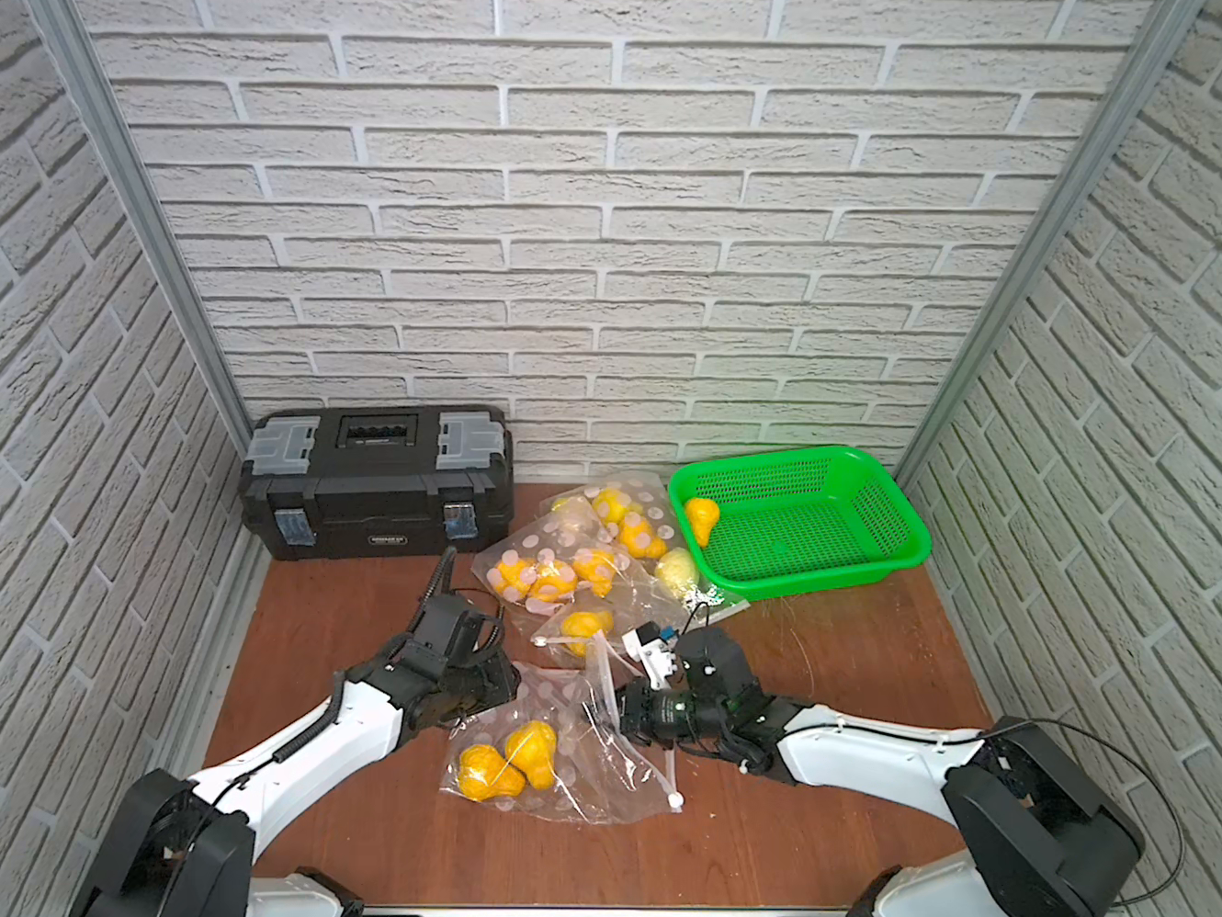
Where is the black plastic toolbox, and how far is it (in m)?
(379, 481), 0.984 m
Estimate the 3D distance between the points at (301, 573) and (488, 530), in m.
0.33
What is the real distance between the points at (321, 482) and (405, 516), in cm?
13.2
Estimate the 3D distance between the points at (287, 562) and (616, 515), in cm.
55.3
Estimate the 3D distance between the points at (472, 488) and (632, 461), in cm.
37.3
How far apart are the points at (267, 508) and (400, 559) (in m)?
0.22
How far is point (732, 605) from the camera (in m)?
1.00
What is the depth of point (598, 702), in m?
0.79
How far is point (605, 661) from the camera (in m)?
0.82
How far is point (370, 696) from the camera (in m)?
0.59
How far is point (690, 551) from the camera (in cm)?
103.1
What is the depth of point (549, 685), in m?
0.94
